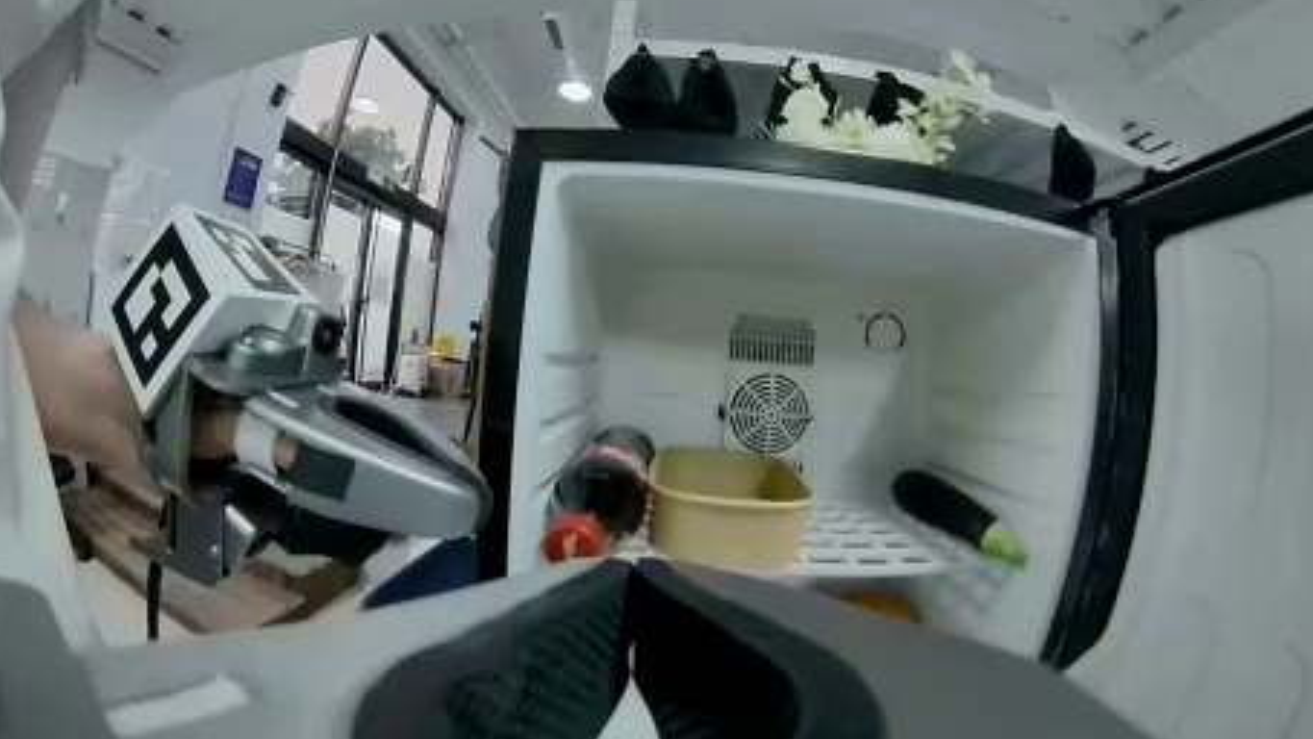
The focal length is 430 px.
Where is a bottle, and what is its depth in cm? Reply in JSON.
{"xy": [604, 483], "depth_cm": 25.9}
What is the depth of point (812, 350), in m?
0.438
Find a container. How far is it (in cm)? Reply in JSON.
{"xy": [725, 509], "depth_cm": 25.6}
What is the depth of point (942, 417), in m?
0.381
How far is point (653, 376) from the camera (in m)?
0.448
